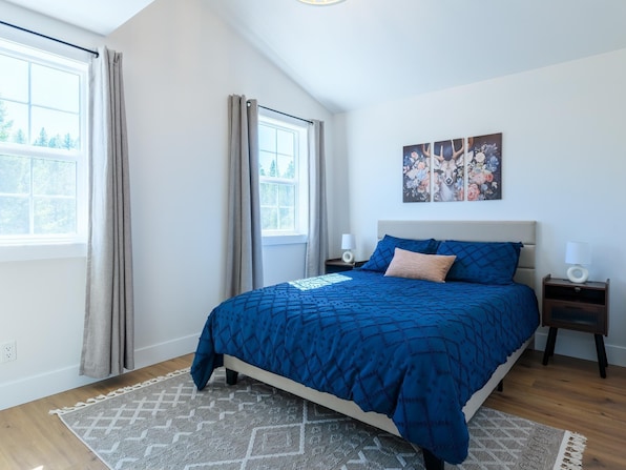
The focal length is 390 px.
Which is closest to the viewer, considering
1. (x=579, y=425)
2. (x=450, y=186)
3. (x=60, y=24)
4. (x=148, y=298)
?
(x=579, y=425)

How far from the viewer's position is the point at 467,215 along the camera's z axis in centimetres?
376

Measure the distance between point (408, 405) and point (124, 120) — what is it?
2557mm

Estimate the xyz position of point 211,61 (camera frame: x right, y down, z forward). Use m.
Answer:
(-0.90, -1.54, 3.49)

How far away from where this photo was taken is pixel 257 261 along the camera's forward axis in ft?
12.1

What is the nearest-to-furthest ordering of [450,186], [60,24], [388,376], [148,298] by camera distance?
[388,376] → [60,24] → [148,298] → [450,186]

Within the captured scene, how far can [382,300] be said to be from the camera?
2446 mm

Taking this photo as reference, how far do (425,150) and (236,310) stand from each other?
2614 millimetres

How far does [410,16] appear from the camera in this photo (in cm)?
300

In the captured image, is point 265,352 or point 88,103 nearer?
point 265,352

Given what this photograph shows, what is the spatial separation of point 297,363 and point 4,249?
74.4 inches

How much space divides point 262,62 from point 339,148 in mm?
1360

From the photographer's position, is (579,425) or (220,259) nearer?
(579,425)

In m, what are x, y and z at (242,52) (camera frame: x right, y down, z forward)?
(-0.67, -1.74, 3.74)

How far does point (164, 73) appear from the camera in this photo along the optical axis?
3165mm

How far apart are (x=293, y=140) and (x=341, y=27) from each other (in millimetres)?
1444

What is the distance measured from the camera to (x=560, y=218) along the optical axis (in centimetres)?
325

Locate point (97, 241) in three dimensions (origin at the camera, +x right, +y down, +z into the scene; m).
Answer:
(-1.45, 0.04, 2.66)

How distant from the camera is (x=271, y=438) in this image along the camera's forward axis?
6.57 feet

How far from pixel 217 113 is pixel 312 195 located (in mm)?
1371

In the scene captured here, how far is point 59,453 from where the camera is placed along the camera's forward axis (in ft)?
6.30

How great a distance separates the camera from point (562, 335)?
324 cm
